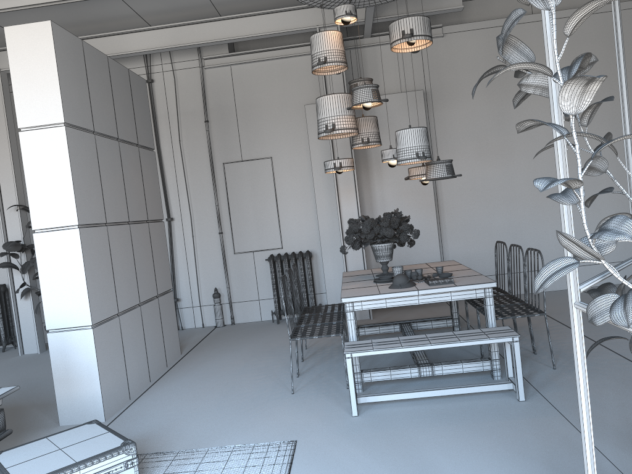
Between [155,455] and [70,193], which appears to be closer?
[155,455]

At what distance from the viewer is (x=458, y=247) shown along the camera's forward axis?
7801 mm

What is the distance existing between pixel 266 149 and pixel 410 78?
2274 millimetres

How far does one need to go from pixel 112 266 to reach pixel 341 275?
359 cm

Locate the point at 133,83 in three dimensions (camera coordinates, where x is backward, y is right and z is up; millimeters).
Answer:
(-5926, -1981, 1660)

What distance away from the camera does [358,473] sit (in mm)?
3118

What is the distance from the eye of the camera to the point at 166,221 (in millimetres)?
8033

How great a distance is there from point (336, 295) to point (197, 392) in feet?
10.4

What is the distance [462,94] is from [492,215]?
1.76 meters

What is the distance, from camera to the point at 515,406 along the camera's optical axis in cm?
381

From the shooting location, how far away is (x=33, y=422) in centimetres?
466

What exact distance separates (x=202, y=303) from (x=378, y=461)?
17.3ft

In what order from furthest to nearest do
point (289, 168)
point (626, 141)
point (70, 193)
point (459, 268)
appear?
1. point (289, 168)
2. point (459, 268)
3. point (70, 193)
4. point (626, 141)

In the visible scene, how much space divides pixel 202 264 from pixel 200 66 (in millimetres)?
2849

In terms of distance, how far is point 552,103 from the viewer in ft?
5.40

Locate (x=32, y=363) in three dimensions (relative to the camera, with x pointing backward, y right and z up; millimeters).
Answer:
(-6943, -3598, -1609)

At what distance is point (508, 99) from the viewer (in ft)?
25.1

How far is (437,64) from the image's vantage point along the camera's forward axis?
768 centimetres

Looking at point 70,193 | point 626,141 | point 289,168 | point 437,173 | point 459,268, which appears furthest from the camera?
point 289,168

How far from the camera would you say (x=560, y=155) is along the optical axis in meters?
1.65

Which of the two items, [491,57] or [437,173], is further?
[491,57]

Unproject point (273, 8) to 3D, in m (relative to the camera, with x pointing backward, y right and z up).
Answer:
(-7.50, -0.58, 3.13)

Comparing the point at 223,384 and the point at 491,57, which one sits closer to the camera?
the point at 223,384
